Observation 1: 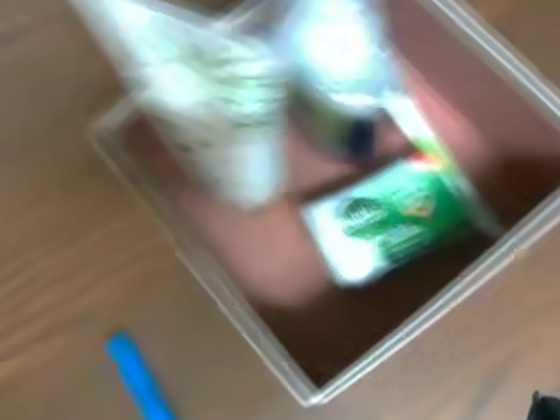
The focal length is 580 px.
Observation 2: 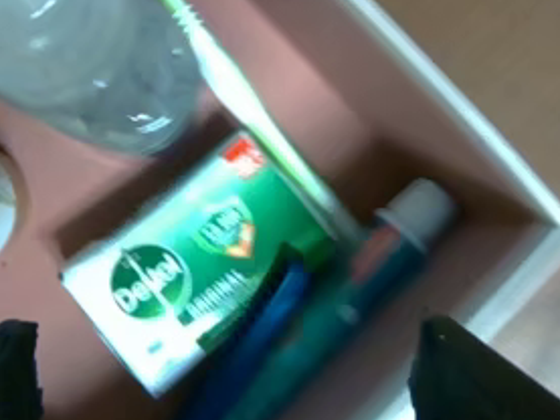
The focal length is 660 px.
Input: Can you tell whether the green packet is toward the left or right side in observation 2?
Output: Left
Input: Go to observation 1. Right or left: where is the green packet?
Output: Right
